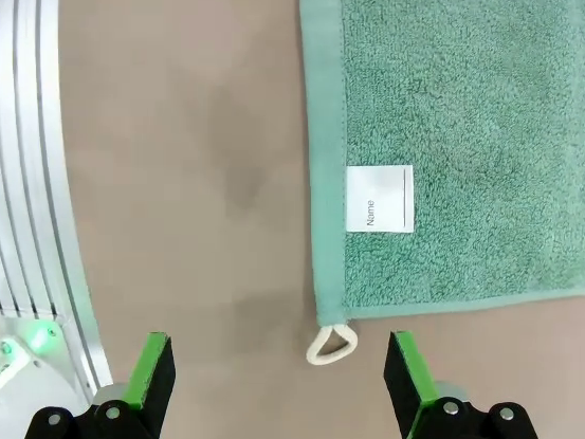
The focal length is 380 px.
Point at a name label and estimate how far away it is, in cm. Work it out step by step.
Pixel: (381, 200)
Edges: (379, 166), (379, 232)
Size in the image = 232 − 166 = 66 px
Physical size ≈ 3.2 cm
Distance = focal length × physical size / size in the image = 380 × 3.2 / 66 = 18.4 cm
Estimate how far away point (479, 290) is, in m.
0.193
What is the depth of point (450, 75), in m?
0.156
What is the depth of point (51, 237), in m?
0.347
